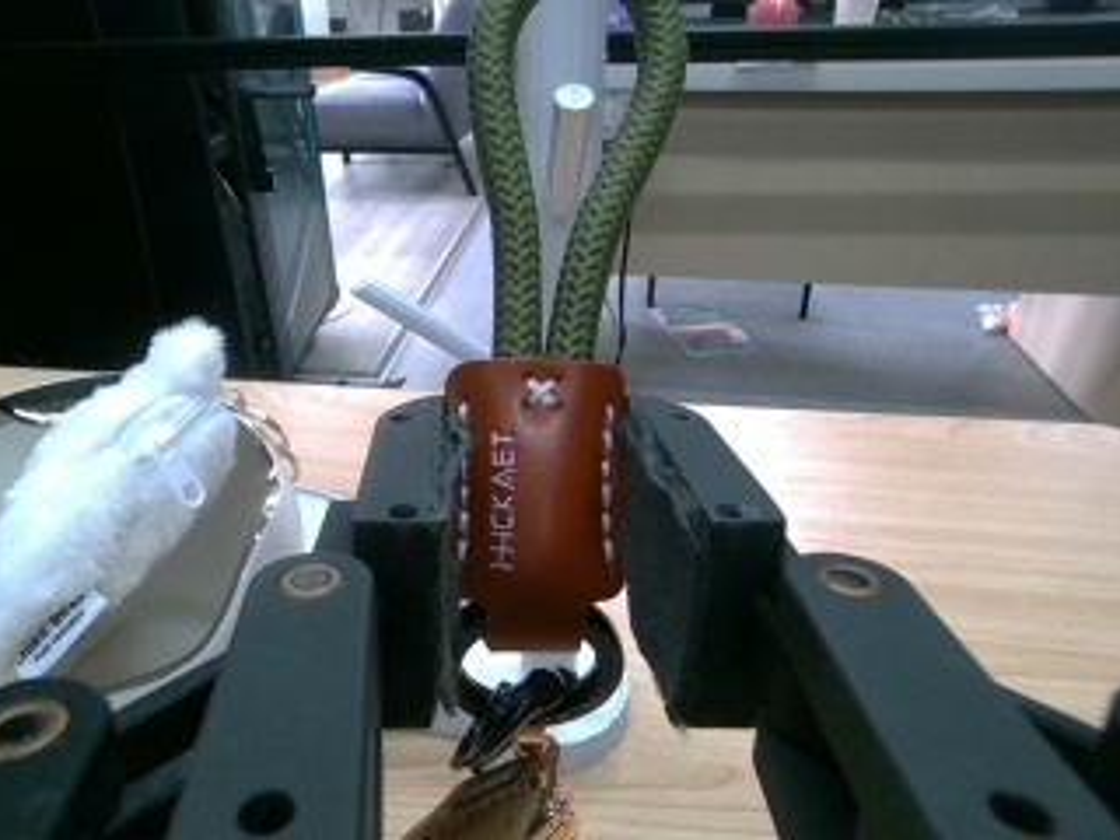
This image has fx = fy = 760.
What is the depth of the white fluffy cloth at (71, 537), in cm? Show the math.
True size ≈ 3.7 cm
Opposite edges: (14, 487), (130, 588)
Size in pixels = sqrt((130 - 14)^2 + (588 - 487)^2) = 154 px
Distance = focal length * true size / size in pixels = 760 * 3.7 / 154 = 18.3 cm
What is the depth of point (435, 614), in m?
0.07
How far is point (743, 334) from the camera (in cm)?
195.9
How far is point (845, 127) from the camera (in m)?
1.33
